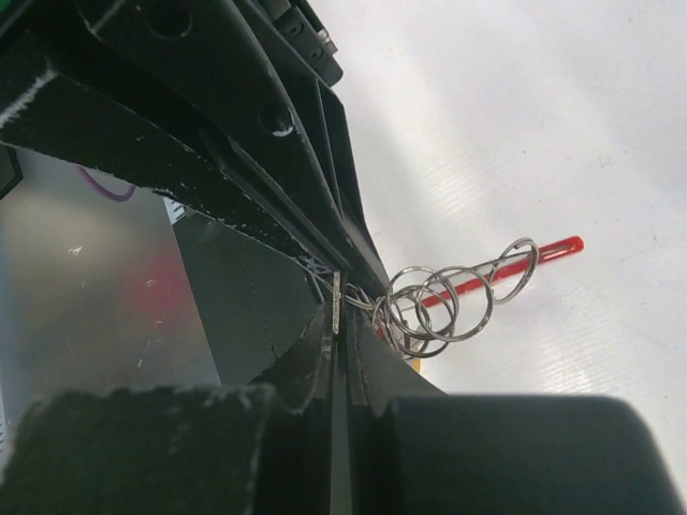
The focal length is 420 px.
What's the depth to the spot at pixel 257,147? Roughly 108 millimetres.
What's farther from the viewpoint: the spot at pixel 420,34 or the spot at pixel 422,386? The spot at pixel 420,34.
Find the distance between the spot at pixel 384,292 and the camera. Roughly 160 millimetres.
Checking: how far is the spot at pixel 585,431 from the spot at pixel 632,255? Roughly 336 millimetres.
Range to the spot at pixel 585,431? Roughly 32 millimetres.
